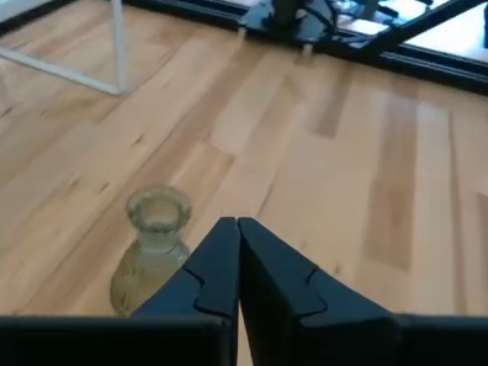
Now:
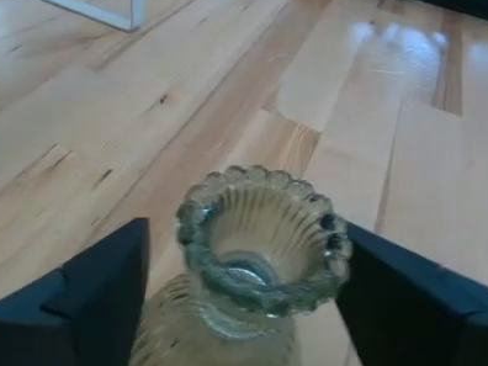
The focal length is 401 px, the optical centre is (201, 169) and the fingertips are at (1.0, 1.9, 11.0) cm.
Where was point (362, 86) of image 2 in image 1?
[270, 123]
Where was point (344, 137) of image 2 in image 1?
[251, 158]
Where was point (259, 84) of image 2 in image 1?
[201, 126]
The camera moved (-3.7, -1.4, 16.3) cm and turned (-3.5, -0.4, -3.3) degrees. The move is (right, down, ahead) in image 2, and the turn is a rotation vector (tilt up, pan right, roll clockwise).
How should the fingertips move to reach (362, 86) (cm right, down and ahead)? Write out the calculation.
Same point in image 1: (270, 123)
Lens distortion: small
Corrected for the turn = (270, 123) rotated by (3.5, 0.4, 3.3) degrees = (277, 102)
Disparity in x = 277 − 362 = -85 px
Pixels from centre = 277 − 201 = 76 px
Depth = (focal length × move right − pixels from centre × move ahead) ÷ disparity = (401 × (-3.7) − 76 × 16.3) ÷ (-85) = (-1483.7 − 1238.8) ÷ (-85) = -2722.5 ÷ (-85) = 32.0 cm
Right of the camera ≈ 13.0 cm
Down from the camera ≈ -6.6 cm
Offset = (right, down, depth) − fingertips = (13.0, -6.6, 32.0) − (1.0, 1.9, 11.0) = (12.0, -8.5, 21.0) cm
Is that point where the fingertips would close? no
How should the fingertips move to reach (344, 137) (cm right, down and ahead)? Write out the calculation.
Same point in image 1: (251, 158)
Lens distortion: small
Corrected for the turn = (251, 158) rotated by (3.5, 0.4, 3.3) degrees = (255, 136)
Disparity in x = 255 − 344 = -89 px
Pixels from centre = 255 − 201 = 54 px
Depth = (focal length × move right − pixels from centre × move ahead) ÷ disparity = (401 × (-3.7) − 54 × 16.3) ÷ (-89) = (-1483.7 − 880.2) ÷ (-89) = -2363.9 ÷ (-89) = 26.6 cm
Right of the camera = (x − centre x) × depth ÷ focal length = (344 − 201) × 26.6 ÷ 401 = 9.5 cm
Down from the camera = (y − centre y) × depth ÷ focal length = (137 − 169) × 26.6 ÷ 401 = -2.1 cm
Offset = (right, down, depth) − fingertips = (9.5, -2.1, 26.6) − (1.0, 1.9, 11.0) = (8.5, -4.0, 15.6) cm
Is that point where the fingertips would close? no
